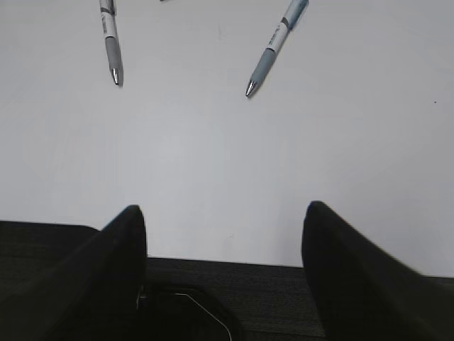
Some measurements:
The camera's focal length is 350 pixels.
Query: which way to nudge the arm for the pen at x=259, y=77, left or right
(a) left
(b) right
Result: b
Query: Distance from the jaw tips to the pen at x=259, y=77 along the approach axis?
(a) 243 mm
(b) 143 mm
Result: a
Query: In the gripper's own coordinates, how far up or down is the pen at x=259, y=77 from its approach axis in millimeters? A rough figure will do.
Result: Up: 3 mm.
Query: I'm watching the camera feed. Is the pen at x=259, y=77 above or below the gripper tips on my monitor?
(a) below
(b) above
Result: b
